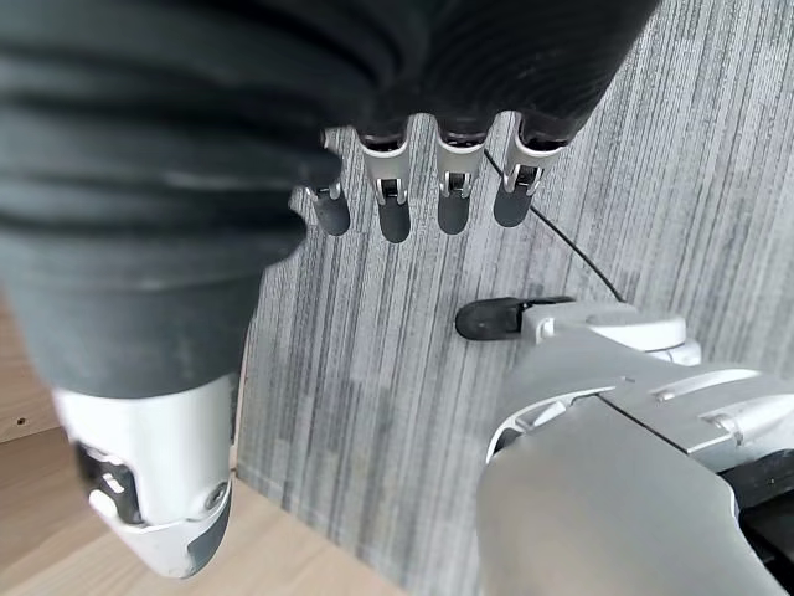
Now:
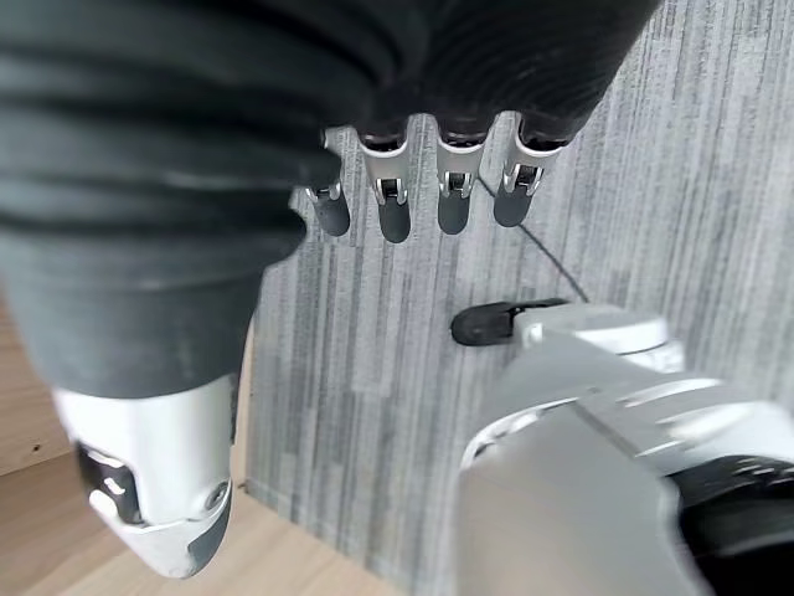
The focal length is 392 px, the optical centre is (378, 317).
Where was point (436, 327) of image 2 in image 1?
[440, 319]
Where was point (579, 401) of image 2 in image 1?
[613, 391]
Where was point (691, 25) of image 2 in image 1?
[714, 29]
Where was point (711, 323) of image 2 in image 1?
[716, 329]
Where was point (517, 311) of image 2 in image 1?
[525, 306]
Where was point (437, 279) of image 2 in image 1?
[444, 271]
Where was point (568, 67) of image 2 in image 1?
on the gripper
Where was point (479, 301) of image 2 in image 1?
[485, 295]
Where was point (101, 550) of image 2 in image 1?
[87, 528]
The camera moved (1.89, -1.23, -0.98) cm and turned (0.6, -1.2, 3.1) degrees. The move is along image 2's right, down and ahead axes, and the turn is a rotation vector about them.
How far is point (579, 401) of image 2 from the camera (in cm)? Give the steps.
Match in image 1: (613, 391)
Lens distortion: small
Without the rotation = (613, 391) rotated by (-0.6, 1.2, -3.1) degrees = (629, 383)
Parallax in x = 629 - 579 = 50 px
Pixels from centre = 629 - 378 = 251 px
Depth = (focal length * move right - pixels from centre * move ahead) / parallax = (392 * 1.89 - 251 * (-0.98)) / 50 = (740.88 - (-245.98)) / 50 = 986.86 / 50 = 19.7 cm
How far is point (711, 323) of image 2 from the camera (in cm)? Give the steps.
Match in image 1: (716, 329)
Lens distortion: small
Without the rotation = (716, 329) rotated by (-0.6, 1.2, -3.1) degrees = (731, 315)
Parallax in x = 731 - 711 = 20 px
Pixels from centre = 731 - 378 = 353 px
Depth = (focal length * move right - pixels from centre * move ahead) / parallax = (392 * 1.89 - 353 * (-0.98)) / 20 = (740.88 - (-345.94)) / 20 = 1086.82 / 20 = 54.3 cm
